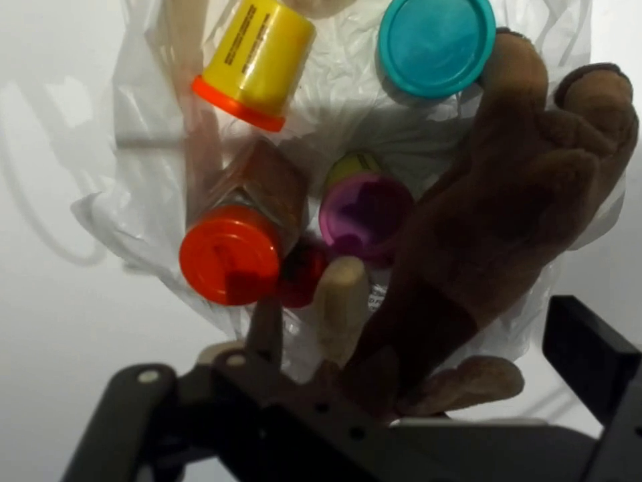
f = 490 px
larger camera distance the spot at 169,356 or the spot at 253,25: spot at 169,356
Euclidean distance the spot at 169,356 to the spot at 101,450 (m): 0.306
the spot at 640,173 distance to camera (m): 0.298
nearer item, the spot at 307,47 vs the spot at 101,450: spot at 101,450
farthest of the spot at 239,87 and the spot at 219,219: spot at 239,87
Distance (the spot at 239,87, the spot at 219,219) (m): 0.073
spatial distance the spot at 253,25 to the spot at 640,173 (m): 0.243
